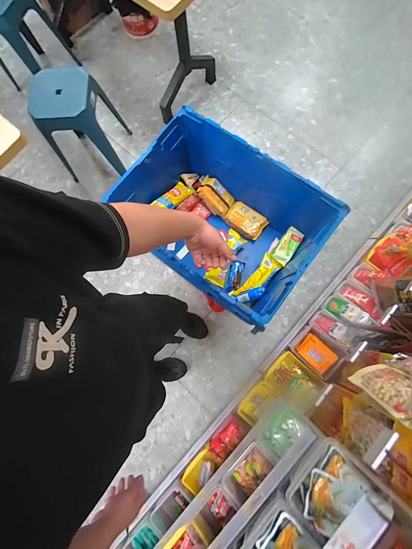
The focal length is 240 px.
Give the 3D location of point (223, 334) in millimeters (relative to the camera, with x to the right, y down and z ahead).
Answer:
(95, 337, 1340)

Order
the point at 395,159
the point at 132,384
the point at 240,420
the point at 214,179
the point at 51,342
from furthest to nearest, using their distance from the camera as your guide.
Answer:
the point at 395,159
the point at 240,420
the point at 214,179
the point at 132,384
the point at 51,342

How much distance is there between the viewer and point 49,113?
1.117 meters

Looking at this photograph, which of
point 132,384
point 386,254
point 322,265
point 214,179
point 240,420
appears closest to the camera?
point 132,384

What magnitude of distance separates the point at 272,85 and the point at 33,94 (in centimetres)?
148.2

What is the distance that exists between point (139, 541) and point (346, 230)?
1.874 m

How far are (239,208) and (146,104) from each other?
1.252 meters

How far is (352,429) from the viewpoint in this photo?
697mm

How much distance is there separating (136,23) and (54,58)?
65.8cm

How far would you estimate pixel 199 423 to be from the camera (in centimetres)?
126.9

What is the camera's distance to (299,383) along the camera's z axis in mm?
1102

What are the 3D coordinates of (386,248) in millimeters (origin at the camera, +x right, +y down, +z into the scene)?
(879, -126, 1167)

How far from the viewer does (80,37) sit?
181.3cm

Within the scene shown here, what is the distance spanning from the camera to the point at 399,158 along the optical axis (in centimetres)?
157.0

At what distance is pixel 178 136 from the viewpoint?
77.6 centimetres

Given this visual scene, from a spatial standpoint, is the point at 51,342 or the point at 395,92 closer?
the point at 51,342

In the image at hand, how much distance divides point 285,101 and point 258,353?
1703 mm

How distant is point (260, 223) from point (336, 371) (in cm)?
72.1

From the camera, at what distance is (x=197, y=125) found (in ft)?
2.422

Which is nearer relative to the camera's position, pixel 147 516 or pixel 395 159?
pixel 147 516

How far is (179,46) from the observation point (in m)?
1.378

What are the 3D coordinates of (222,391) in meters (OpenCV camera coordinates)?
(0.088, 0.634, 1.300)

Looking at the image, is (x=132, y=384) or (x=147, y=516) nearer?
(x=132, y=384)
